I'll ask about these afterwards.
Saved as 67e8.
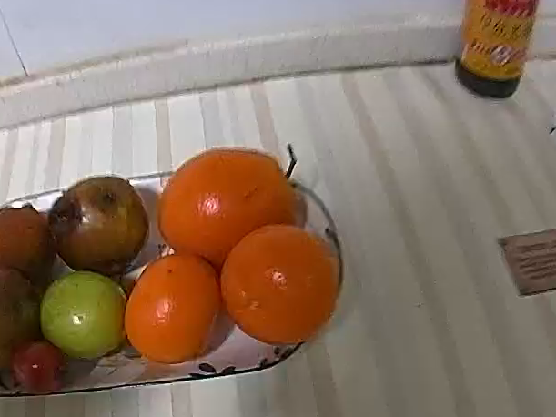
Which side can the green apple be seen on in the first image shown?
left

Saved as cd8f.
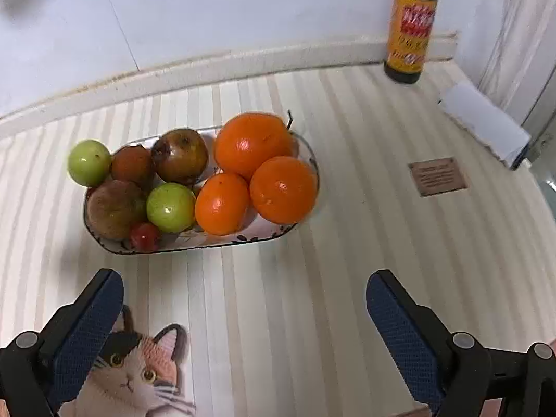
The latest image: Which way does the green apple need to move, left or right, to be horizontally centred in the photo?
right

